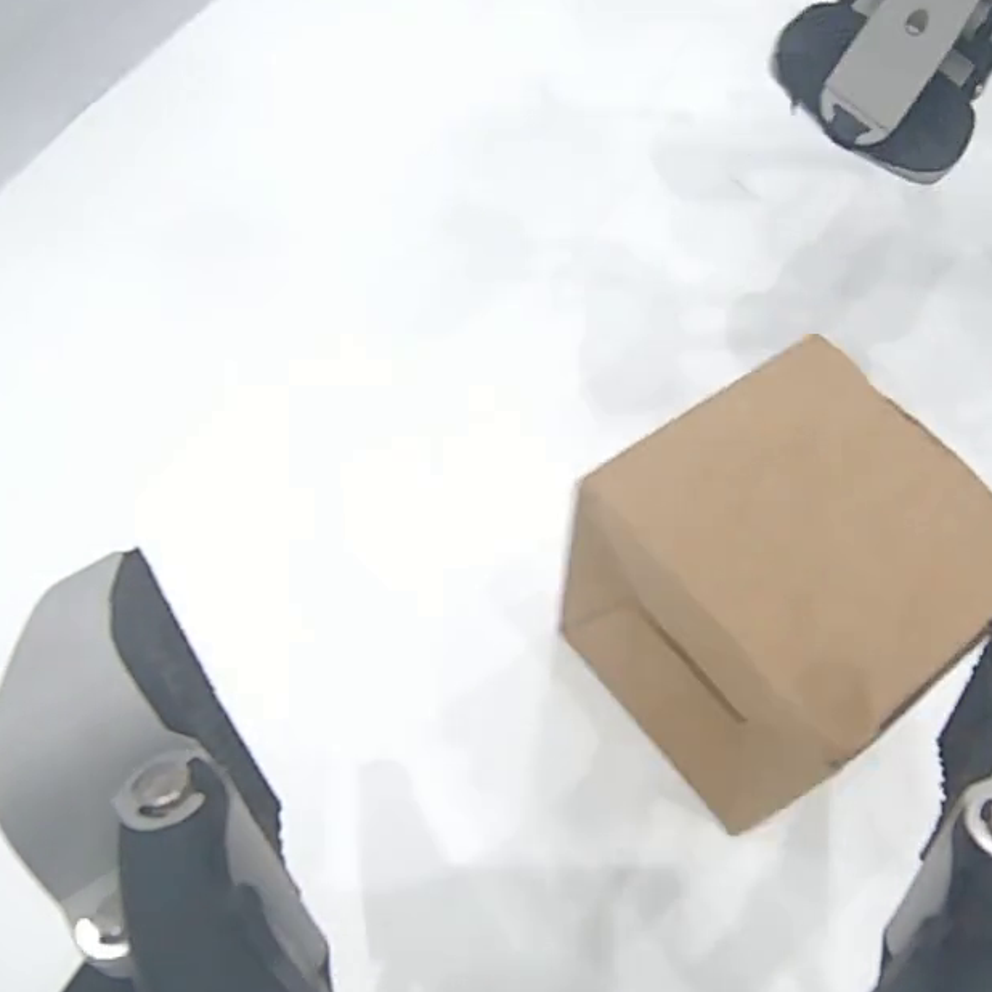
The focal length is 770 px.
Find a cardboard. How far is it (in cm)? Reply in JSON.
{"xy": [787, 562], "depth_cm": 16.4}
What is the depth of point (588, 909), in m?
0.20
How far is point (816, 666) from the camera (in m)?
0.15
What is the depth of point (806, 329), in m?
0.31
